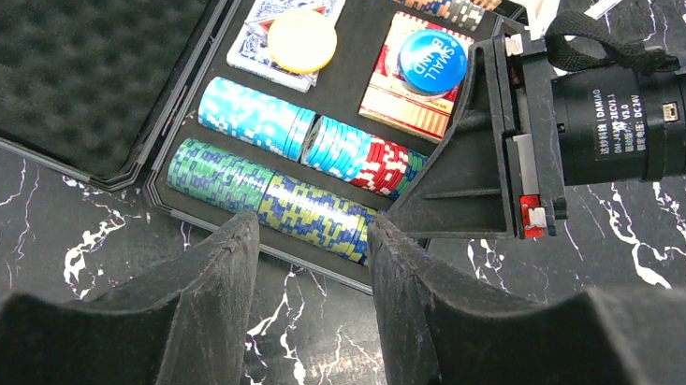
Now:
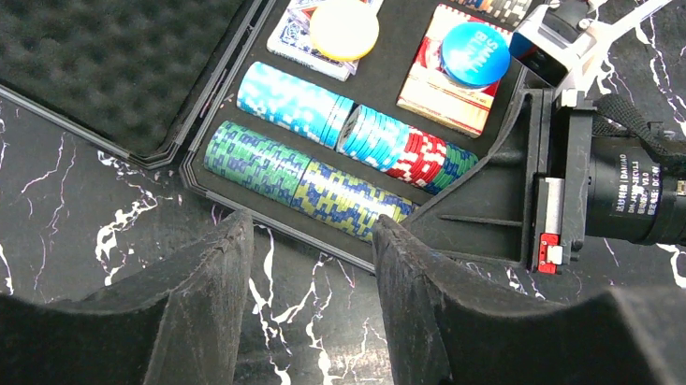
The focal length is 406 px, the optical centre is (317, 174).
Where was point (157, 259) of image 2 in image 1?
[130, 276]
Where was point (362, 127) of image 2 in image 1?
[324, 139]
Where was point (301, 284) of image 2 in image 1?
[274, 296]
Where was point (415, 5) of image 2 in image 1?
[373, 13]
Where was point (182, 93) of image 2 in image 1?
[143, 112]
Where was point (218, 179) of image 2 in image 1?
[182, 197]
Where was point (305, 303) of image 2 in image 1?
[278, 314]
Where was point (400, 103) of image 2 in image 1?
[361, 112]
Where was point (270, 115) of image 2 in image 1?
[232, 130]
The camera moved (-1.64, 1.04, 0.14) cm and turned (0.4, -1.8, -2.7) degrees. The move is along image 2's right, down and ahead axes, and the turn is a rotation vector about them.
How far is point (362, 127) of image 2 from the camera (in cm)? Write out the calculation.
Same point in image 1: (324, 139)
Lens distortion: small
Corrected for the turn = (324, 139) rotated by (-0.4, 1.8, 2.7) degrees = (338, 142)
Disparity in x = 338 − 362 = -24 px
Pixels from centre = 338 − 317 = 21 px
Depth = (focal length × move right − pixels from centre × move ahead) ÷ disparity = (406 × (-1.64) − 21 × 0.14) ÷ (-24) = (-665.84 − 2.94) ÷ (-24) = -668.78 ÷ (-24) = 27.9 cm
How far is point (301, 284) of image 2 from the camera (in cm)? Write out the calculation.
Same point in image 1: (274, 296)
Lens distortion: small
Corrected for the turn = (274, 296) rotated by (-0.4, 1.8, 2.7) degrees = (281, 297)
Disparity in x = 281 − 301 = -20 px
Pixels from centre = 281 − 317 = -36 px
Depth = (focal length × move right − pixels from centre × move ahead) ÷ disparity = (406 × (-1.64) − (-36) × 0.14) ÷ (-20) = (-665.84 − (-5.04)) ÷ (-20) = -660.8 ÷ (-20) = 33.0 cm
